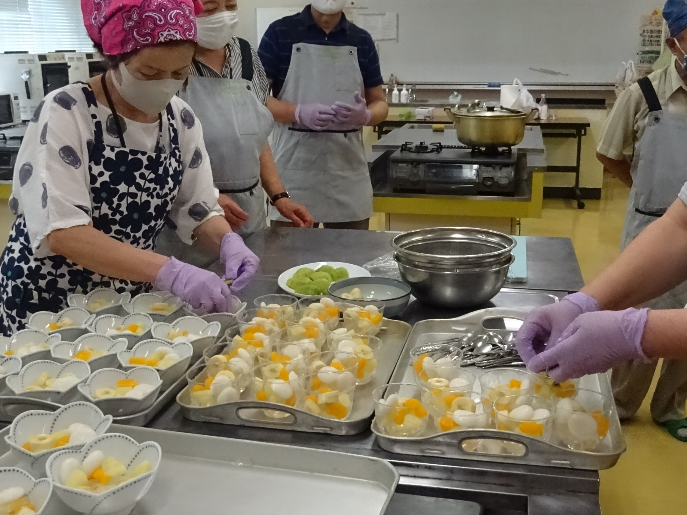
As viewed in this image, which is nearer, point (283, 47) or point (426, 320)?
point (426, 320)

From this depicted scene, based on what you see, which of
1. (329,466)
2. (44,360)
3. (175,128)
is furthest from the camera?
(175,128)

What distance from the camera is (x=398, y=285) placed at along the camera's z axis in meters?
1.68

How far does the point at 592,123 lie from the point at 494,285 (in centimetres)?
553

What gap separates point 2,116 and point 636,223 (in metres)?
5.04

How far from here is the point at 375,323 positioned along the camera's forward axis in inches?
55.9

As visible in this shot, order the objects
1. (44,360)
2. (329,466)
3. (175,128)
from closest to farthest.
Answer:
(329,466), (44,360), (175,128)

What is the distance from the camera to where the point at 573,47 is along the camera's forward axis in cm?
747

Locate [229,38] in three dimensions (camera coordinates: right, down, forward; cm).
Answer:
(-36, -69, 225)

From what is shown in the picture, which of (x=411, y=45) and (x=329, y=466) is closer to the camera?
(x=329, y=466)

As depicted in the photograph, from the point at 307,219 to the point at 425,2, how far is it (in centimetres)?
590

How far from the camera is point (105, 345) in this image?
1319 millimetres

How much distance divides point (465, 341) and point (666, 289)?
407 millimetres

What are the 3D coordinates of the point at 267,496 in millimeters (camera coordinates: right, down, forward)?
(-102, 322, 988)

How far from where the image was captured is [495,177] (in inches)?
134

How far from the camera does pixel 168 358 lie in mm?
1263

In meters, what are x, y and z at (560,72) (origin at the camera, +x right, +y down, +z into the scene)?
(2.32, -1.98, 7.57)

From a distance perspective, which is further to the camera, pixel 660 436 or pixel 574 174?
pixel 574 174

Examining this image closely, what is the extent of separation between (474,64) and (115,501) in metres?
7.44

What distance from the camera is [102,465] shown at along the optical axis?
96 centimetres

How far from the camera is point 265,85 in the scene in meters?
2.77

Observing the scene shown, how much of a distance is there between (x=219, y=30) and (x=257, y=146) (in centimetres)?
41

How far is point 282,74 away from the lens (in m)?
3.05
